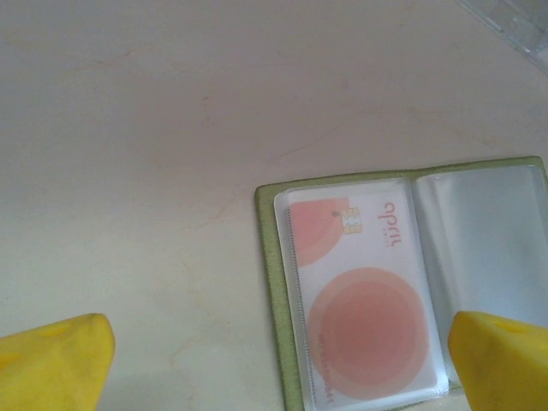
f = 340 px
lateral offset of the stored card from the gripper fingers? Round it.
right by 4 cm

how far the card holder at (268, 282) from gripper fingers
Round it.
about 6 cm

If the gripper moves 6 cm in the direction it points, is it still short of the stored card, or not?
no

